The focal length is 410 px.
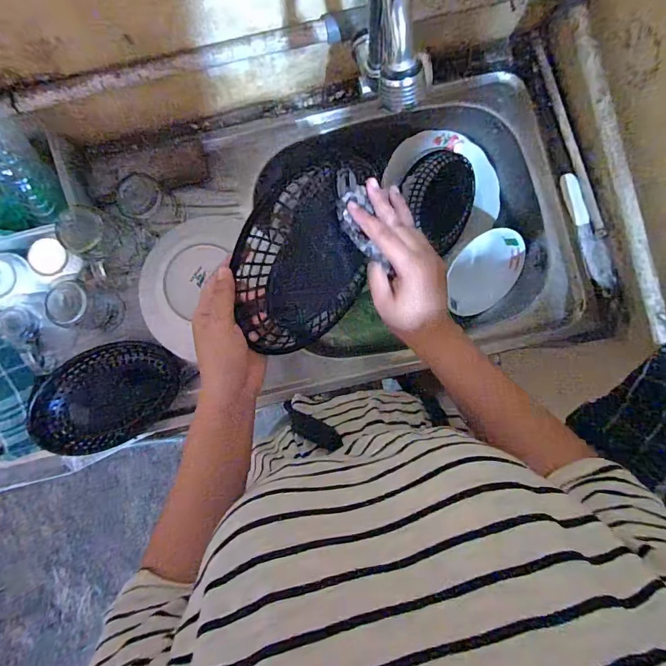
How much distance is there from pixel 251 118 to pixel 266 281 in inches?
15.32

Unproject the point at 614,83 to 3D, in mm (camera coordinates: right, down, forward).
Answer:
(352, -311, 510)

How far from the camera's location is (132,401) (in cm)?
60.4

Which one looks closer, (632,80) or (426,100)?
(632,80)

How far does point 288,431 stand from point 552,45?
0.656m

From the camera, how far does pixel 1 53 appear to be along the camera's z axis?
0.454 m

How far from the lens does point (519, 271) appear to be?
691mm

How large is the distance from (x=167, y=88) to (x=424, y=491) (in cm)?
61.3

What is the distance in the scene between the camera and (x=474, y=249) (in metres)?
0.694

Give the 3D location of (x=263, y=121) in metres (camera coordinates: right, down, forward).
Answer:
(-0.108, -0.329, 0.634)

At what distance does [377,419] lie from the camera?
45.6cm

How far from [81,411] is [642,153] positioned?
2.714 feet

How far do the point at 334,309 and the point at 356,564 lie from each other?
9.19 inches

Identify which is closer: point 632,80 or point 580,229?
point 632,80

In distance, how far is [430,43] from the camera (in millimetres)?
620

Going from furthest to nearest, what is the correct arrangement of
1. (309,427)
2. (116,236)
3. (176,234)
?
(176,234)
(116,236)
(309,427)

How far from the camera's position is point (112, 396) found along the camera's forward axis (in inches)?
23.80

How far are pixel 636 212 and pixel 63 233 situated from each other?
2.258 feet

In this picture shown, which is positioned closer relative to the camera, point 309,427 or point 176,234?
point 309,427

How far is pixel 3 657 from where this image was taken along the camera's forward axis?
125.4 centimetres

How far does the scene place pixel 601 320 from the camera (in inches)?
23.72

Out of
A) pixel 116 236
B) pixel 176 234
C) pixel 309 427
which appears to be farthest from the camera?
pixel 176 234

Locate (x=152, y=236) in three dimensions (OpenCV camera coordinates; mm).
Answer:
(-264, -141, 599)
